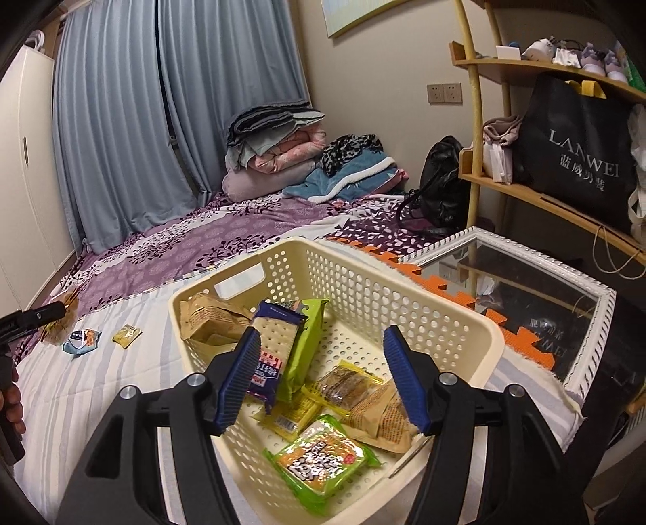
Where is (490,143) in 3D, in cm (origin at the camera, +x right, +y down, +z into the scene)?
(41.2, -30.0, 44.9)

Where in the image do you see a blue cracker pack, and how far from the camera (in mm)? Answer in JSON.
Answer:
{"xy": [275, 343], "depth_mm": 221}

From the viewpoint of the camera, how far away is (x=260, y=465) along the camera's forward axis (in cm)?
12.6

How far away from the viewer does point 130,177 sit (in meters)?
1.138

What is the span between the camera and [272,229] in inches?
37.16

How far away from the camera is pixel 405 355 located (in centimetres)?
9.0

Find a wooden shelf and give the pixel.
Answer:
[557, 202]

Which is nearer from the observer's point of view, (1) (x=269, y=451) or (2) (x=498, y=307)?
(1) (x=269, y=451)

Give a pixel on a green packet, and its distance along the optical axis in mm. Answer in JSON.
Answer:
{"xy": [323, 456], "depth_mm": 156}

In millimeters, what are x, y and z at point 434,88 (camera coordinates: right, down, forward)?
(457, -724, 742)

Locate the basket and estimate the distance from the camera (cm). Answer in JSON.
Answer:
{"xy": [404, 291], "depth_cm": 21.3}

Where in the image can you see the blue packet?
[83,339]

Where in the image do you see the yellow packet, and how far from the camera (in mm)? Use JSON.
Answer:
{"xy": [126, 334], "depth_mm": 357}

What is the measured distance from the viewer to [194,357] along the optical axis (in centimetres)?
18.7

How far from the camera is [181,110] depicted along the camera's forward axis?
110.5 centimetres

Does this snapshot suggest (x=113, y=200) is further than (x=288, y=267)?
Yes

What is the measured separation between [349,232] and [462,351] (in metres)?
0.660

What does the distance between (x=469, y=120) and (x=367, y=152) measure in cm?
58.3

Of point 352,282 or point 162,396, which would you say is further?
point 352,282

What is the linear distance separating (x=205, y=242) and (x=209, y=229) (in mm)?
166

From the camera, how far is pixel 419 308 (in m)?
0.203

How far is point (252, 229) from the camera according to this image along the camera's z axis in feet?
3.205

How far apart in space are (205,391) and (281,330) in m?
0.168
